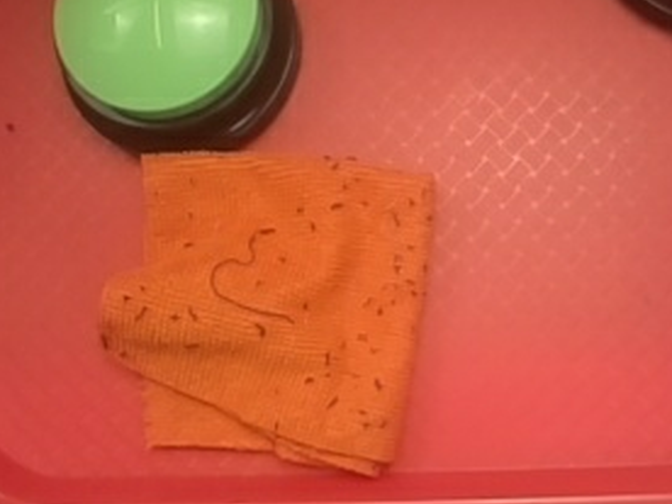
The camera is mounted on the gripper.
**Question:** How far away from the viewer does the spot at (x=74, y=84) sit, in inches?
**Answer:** 11.3

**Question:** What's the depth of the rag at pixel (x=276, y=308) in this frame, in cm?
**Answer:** 26.7

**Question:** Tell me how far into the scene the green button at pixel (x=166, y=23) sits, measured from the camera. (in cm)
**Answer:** 27.7

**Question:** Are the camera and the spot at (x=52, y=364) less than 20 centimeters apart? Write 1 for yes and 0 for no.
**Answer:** 0

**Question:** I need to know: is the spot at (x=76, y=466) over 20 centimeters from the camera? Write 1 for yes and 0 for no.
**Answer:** 1

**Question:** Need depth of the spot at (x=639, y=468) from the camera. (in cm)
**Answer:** 26.5

